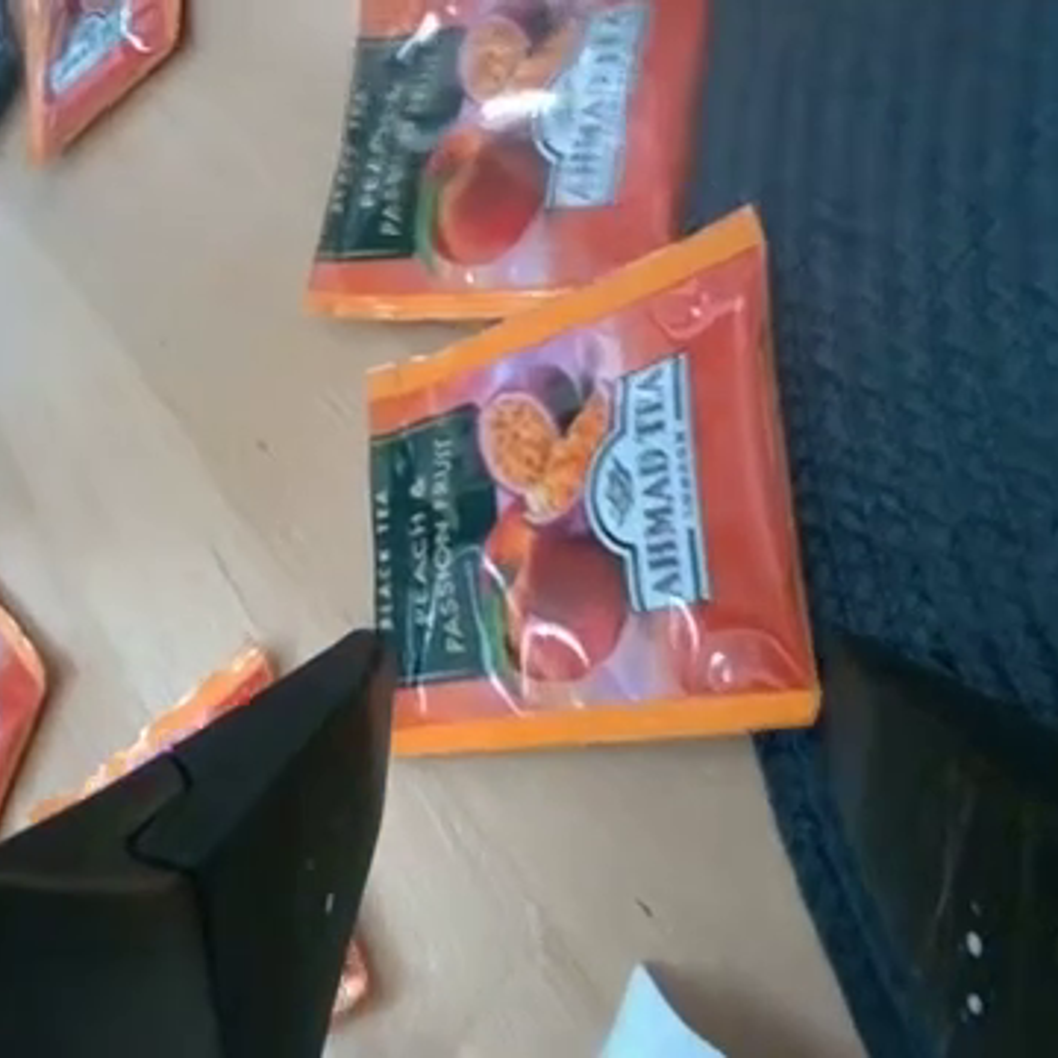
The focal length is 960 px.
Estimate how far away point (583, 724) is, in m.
0.127
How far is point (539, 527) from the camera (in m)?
0.136
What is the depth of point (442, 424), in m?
0.152
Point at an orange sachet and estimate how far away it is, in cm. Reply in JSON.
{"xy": [98, 42], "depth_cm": 24.3}
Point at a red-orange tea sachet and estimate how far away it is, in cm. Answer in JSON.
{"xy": [586, 553], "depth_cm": 13.0}
